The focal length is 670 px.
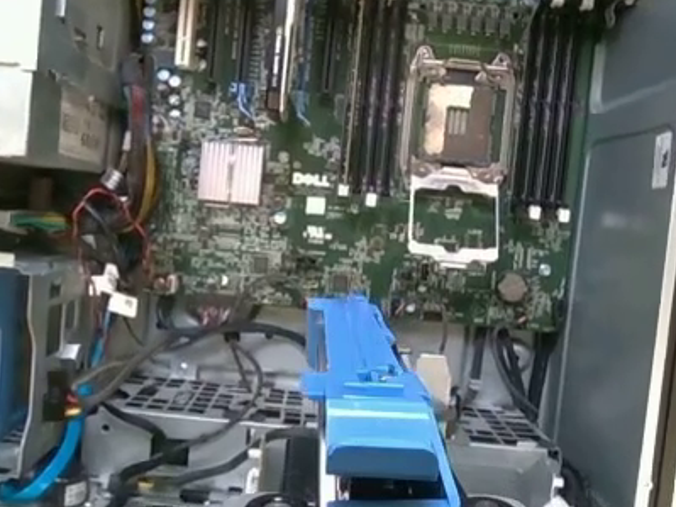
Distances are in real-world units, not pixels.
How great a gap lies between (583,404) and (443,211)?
16.2 cm

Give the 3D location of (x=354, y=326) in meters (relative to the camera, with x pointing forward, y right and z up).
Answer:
(0.194, 0.005, -0.021)

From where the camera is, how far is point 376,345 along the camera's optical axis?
0.17m

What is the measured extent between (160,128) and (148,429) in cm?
21.2

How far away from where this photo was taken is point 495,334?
0.51 m

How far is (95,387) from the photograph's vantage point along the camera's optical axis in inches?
16.22

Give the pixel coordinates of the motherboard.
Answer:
[427, 131]

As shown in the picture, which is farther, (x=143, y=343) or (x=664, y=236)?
(x=143, y=343)

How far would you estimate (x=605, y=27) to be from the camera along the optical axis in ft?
1.59

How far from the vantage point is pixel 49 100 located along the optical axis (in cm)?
35.6

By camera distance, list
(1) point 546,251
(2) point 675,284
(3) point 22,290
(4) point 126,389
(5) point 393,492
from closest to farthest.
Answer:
1. (5) point 393,492
2. (2) point 675,284
3. (3) point 22,290
4. (4) point 126,389
5. (1) point 546,251

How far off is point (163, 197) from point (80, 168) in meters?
0.08

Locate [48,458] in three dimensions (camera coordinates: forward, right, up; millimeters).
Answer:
(366, -162, -115)

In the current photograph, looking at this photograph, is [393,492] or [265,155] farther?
[265,155]

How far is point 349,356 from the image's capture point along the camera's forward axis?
0.527 ft

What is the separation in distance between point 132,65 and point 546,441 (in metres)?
0.36

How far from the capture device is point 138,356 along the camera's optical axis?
0.49 metres

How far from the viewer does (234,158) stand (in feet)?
1.57
